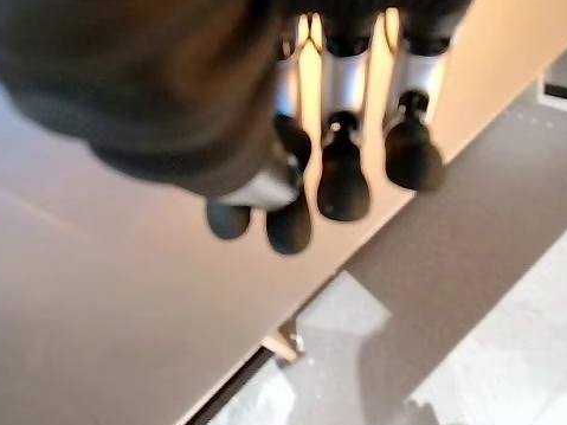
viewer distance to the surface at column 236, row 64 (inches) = 2.5
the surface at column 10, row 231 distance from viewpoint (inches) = 14.1
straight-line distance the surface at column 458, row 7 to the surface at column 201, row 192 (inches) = 2.8
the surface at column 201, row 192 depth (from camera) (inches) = 3.6
